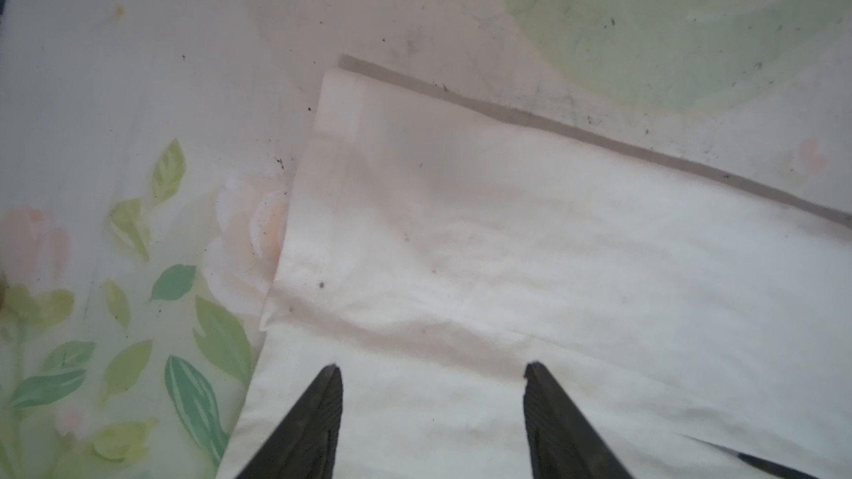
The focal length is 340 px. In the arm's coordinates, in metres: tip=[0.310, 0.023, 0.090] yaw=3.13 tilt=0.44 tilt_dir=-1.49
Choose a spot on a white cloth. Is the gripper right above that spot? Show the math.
White cloth: pixel (566, 269)
Going straight down, the gripper lands at: (438, 299)
Offset right in the image: about 0.063 m
Offset up in the image: about 0.015 m
Image right, in the arm's axes = (cos(yaw), sin(yaw)) = (cos(3.13), sin(3.13)) = (-1.000, 0.012)
Image up, in the arm's axes = (-sin(yaw), cos(yaw)) = (-0.012, -1.000)
Move = offset right * image right + offset up * image up = 0.063 * (-1.000, 0.012) + 0.015 * (-0.012, -1.000) = (-0.063, -0.014) m
Target = tip + move = (0.310, 0.023) + (-0.063, -0.014) = (0.247, 0.009) m
Distance to move = sqrt((-0.063)^2 + (-0.014)^2) = 0.065 m
Lined up (within 0.02 m)? 0.065 >= 0.02, so no
